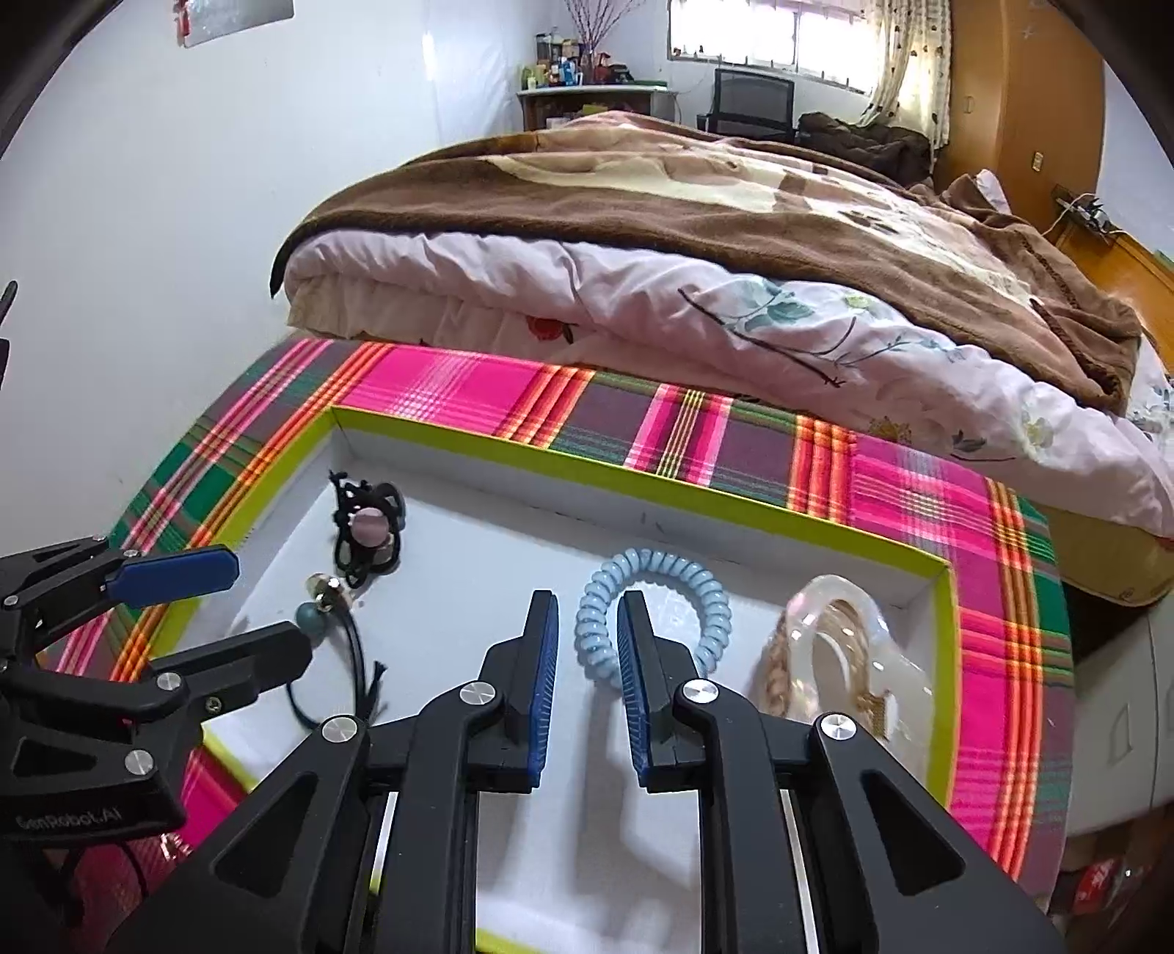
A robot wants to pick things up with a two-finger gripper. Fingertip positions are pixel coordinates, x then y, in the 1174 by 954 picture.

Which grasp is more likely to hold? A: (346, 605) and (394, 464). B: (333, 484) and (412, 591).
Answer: B

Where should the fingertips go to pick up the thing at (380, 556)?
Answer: [[321, 532], [424, 534]]

